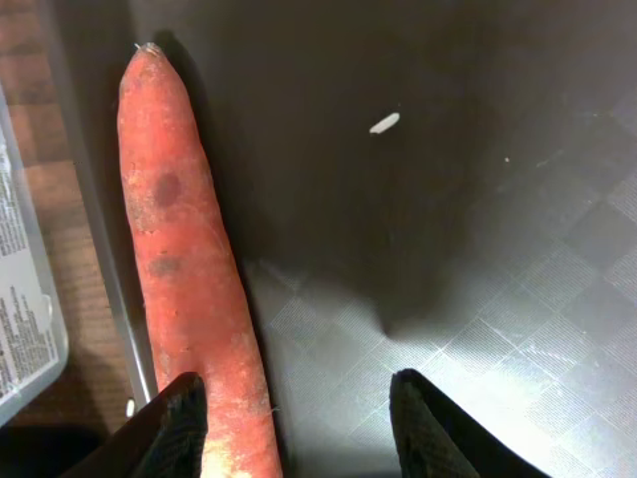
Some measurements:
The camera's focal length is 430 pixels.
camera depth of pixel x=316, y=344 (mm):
115
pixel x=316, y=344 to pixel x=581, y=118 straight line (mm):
80
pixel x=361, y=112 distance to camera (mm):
98
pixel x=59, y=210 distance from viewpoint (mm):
120
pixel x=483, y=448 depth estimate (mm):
63
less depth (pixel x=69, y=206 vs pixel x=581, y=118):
pixel x=581, y=118
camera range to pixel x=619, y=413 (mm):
106
